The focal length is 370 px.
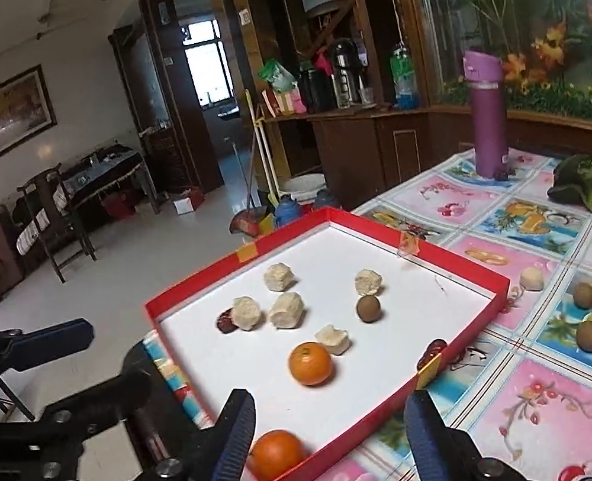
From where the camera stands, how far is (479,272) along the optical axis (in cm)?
30.1

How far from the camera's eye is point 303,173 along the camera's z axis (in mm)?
2319

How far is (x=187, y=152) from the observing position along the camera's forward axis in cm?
360.8

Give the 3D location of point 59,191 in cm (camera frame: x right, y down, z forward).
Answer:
(-216.3, -54.0, 283.2)

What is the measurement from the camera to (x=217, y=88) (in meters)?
5.276

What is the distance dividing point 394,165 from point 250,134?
1.064 m

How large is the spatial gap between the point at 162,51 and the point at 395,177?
288.5 cm

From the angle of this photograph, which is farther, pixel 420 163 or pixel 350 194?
pixel 350 194

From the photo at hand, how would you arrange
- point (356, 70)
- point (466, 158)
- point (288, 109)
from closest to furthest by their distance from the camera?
point (466, 158), point (356, 70), point (288, 109)

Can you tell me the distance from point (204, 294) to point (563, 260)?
0.401 m

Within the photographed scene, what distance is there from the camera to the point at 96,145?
4298 millimetres

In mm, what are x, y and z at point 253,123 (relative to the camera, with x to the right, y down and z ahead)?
(-267, -728, 2170)

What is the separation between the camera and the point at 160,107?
396.5 cm

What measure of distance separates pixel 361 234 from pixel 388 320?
15.1 cm

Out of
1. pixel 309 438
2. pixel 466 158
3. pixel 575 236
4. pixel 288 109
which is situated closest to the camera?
pixel 309 438

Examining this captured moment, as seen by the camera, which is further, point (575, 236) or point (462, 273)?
point (575, 236)

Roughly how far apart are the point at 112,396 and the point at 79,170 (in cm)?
401.2

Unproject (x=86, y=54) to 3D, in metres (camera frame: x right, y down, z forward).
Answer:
(-2.856, -2.651, 3.904)

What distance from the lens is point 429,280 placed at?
339mm

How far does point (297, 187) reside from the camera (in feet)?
6.881

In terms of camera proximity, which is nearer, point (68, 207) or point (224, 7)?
point (224, 7)

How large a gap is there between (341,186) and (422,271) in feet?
5.153

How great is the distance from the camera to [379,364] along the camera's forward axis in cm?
26.0
